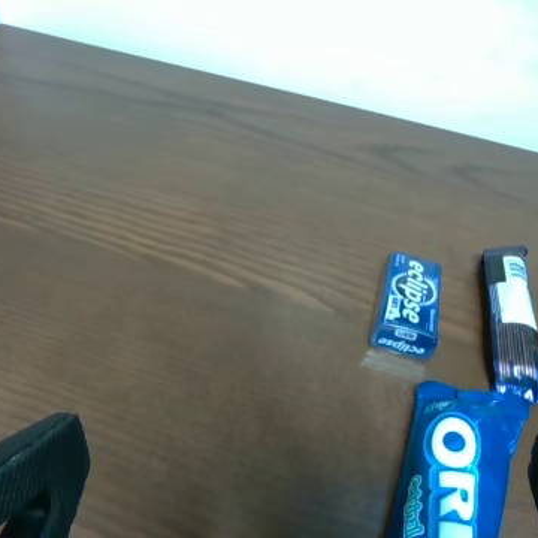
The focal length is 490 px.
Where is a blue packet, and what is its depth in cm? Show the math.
Location: (470, 420)
Endpoints: (403, 455), (507, 478)
Size in pixels = √((507 − 403)² + (478 − 455)²) = 107 px
True size ≈ 4.7 cm
Depth = focal length × true size ÷ size in pixels = 490 × 4.7 ÷ 107 = 21.5 cm
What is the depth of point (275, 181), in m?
0.438
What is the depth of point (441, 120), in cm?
61.3
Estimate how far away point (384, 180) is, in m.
0.471
